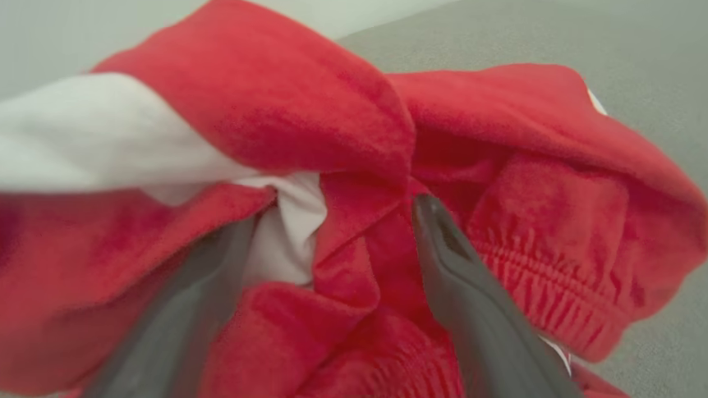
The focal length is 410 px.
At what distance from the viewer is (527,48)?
1.508ft

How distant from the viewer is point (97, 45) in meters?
0.381

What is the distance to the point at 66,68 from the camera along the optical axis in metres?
0.374

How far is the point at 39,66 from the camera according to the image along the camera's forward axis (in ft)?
1.173

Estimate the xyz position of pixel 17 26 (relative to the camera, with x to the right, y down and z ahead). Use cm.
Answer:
(-29.3, -15.0, 32.9)

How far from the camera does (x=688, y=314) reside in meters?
0.217

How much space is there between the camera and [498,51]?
46.1 centimetres

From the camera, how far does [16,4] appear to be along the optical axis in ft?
1.049

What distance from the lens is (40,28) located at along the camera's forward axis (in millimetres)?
341

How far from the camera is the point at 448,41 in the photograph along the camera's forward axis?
47.0 cm

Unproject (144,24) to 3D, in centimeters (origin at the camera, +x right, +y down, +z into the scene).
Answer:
(-21.4, -18.0, 39.8)
